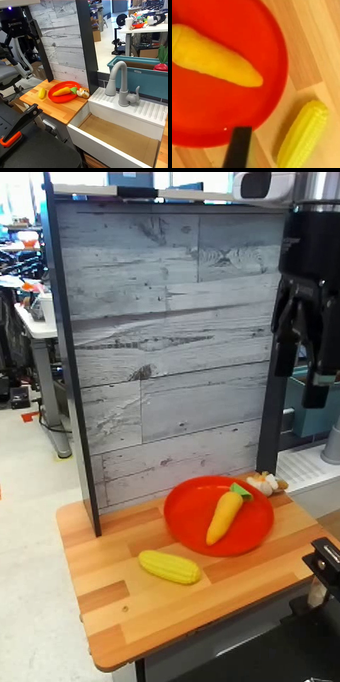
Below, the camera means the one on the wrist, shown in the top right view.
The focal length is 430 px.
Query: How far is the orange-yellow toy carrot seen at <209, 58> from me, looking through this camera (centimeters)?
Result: about 40.9 centimeters
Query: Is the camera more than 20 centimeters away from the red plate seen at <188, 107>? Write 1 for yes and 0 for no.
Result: 1
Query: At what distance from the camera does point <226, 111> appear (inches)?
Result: about 18.0 inches
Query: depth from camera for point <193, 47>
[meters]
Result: about 0.403 meters
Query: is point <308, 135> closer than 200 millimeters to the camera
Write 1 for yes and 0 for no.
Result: 0
